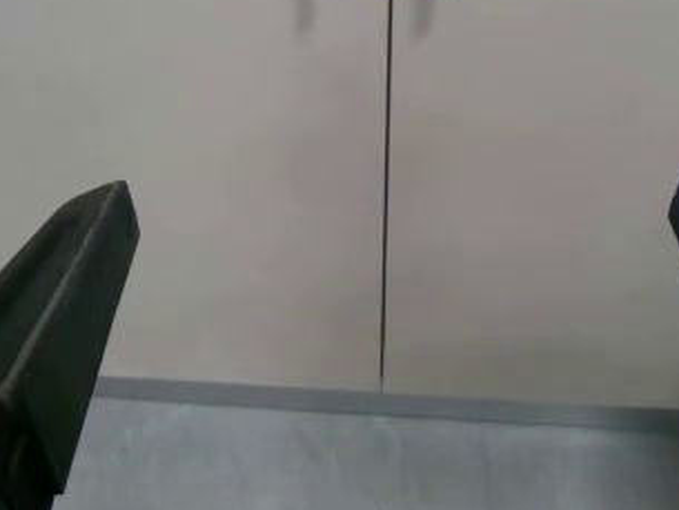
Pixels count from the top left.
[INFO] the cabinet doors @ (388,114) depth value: 53 centimeters
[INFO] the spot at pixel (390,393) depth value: 75 centimeters
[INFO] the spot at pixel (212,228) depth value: 62 centimeters
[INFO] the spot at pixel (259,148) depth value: 56 centimeters
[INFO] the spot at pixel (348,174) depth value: 57 centimeters
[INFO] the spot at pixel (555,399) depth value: 73 centimeters
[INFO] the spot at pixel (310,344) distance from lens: 71 centimeters
